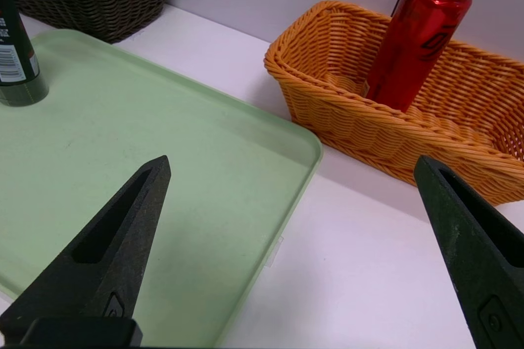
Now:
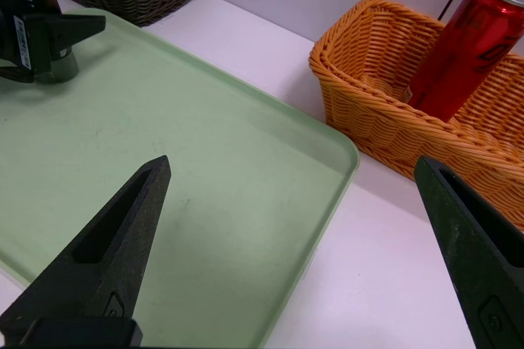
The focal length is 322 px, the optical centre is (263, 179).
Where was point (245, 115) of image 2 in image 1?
[212, 118]
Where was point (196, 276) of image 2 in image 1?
[164, 270]
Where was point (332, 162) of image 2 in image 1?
[297, 157]
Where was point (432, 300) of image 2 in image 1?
[395, 279]
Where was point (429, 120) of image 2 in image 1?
[377, 107]
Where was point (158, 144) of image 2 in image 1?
[129, 151]
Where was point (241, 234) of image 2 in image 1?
[208, 228]
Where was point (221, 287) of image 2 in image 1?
[189, 279]
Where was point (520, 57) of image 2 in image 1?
[469, 45]
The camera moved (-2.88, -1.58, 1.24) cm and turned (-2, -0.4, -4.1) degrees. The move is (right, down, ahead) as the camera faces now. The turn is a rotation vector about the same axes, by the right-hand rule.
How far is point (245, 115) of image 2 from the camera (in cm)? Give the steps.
Same point in image 1: (212, 118)
Lens distortion: small
Corrected for the turn = (212, 118) rotated by (2, 0.4, 4.1) degrees = (219, 103)
Disparity in x = 219 - 245 = -26 px
Pixels from centre = 219 - 263 = -44 px
Depth = (focal length · move right - pixels from centre · move ahead) / disparity = (322 · (-2.88) - (-44) · 1.24) / (-26) = (-927.36 - (-54.56)) / (-26) = -872.8 / (-26) = 33.6 cm
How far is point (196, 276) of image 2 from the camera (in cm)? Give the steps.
Same point in image 1: (164, 270)
Lens distortion: small
Corrected for the turn = (164, 270) rotated by (2, 0.4, 4.1) degrees = (162, 251)
Disparity in x = 162 - 196 = -34 px
Pixels from centre = 162 - 263 = -101 px
Depth = (focal length · move right - pixels from centre · move ahead) / disparity = (322 · (-2.88) - (-101) · 1.24) / (-34) = (-927.36 - (-125.24)) / (-34) = -802.12 / (-34) = 23.6 cm
